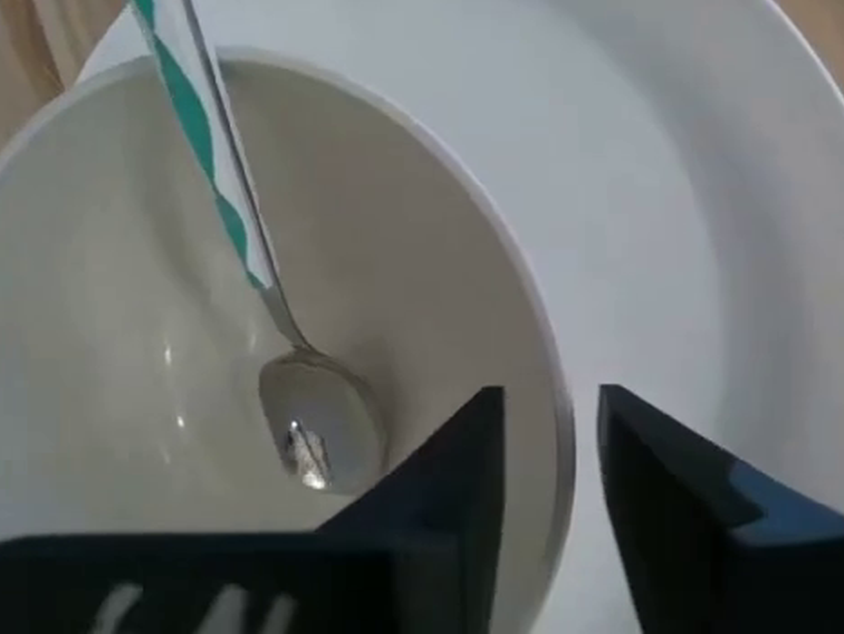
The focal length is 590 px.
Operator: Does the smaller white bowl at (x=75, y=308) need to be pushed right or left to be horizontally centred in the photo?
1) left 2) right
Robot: 2) right
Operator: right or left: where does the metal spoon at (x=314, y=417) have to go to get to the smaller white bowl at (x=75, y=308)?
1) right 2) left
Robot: 2) left
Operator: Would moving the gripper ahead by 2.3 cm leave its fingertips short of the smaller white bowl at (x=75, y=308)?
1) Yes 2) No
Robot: 1) Yes
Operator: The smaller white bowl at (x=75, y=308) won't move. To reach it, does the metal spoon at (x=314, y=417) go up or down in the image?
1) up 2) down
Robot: 1) up
